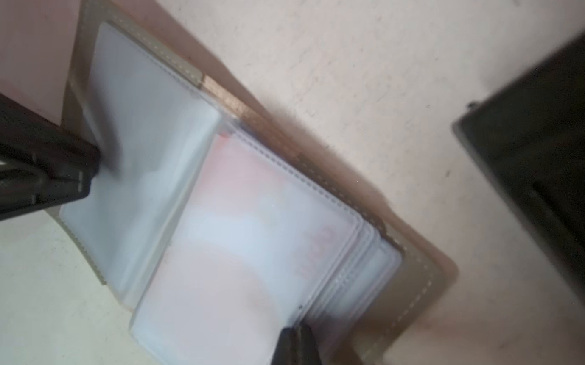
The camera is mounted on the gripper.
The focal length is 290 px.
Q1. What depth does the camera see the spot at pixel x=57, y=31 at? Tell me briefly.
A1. The spot at pixel x=57, y=31 has a depth from the camera of 13.6cm.

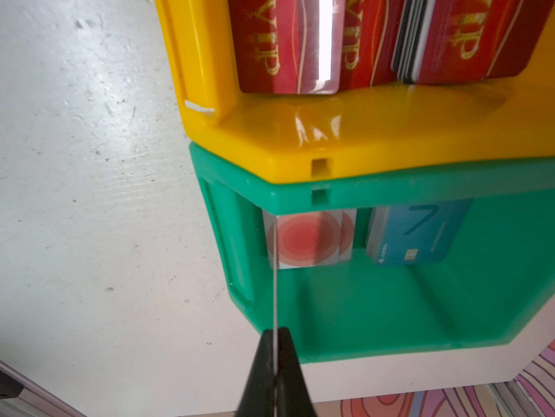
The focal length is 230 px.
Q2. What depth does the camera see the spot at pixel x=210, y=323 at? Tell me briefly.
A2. The spot at pixel x=210, y=323 has a depth from the camera of 25.4cm.

